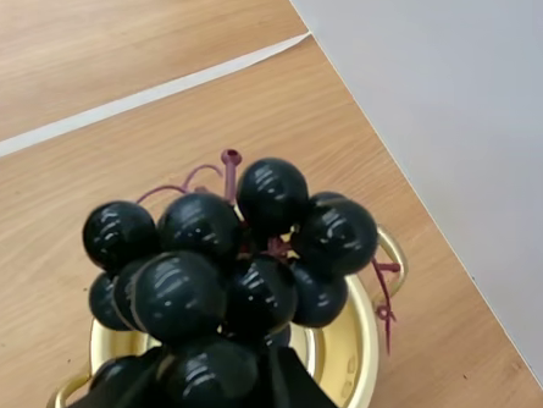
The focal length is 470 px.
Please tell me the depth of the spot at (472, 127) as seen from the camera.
It's 33.2 centimetres away.

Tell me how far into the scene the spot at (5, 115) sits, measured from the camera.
Approximately 37.1 centimetres.

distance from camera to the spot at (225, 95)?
I'd say 41.3 centimetres.

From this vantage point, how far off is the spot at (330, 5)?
It's about 43.3 centimetres away.

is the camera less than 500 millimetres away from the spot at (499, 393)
Yes.

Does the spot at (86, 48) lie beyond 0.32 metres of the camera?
Yes.

